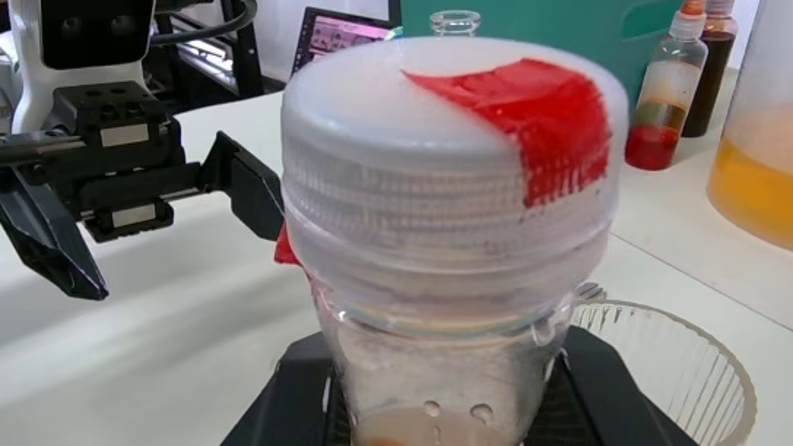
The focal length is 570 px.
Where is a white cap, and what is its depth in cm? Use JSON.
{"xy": [411, 220], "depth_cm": 5.6}
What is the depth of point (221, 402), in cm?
28.8
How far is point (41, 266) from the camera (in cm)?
19.5
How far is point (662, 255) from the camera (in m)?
0.39
